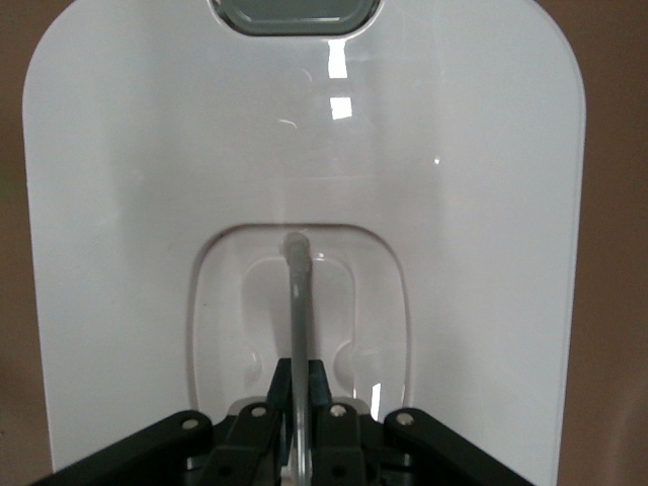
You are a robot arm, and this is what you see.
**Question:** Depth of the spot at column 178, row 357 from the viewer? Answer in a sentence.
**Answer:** Measured from the camera, the spot at column 178, row 357 is 6.8 inches away.

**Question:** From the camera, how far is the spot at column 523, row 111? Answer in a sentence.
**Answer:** Along the camera's viewing axis, the spot at column 523, row 111 is 5.8 inches out.

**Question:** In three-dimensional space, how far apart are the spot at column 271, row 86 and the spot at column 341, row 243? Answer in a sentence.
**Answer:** The distance from the spot at column 271, row 86 to the spot at column 341, row 243 is 2.7 inches.

